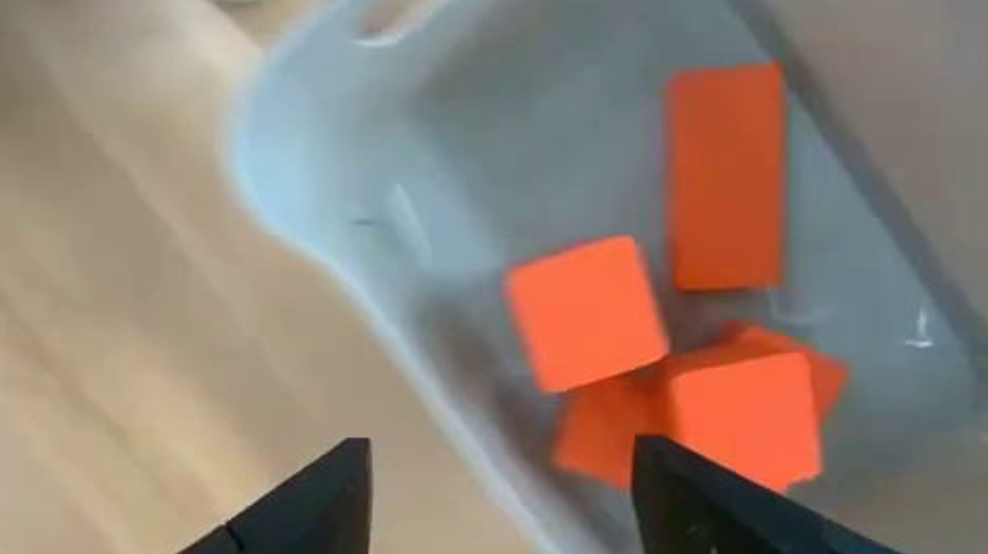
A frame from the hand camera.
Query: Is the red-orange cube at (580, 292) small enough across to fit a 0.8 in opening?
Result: no
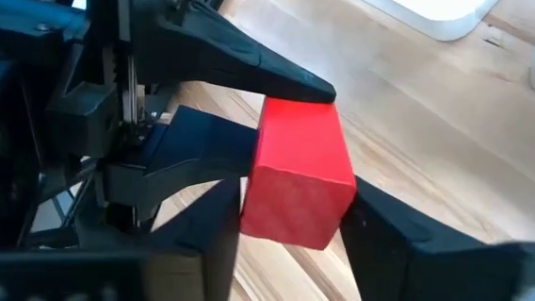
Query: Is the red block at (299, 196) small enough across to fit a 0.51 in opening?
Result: no
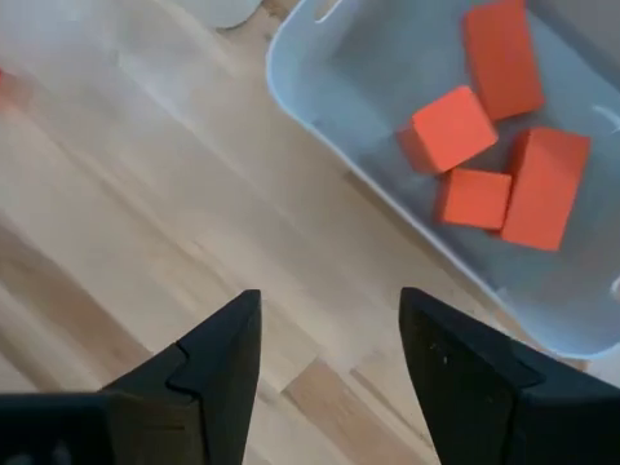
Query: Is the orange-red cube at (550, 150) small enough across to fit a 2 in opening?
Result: yes
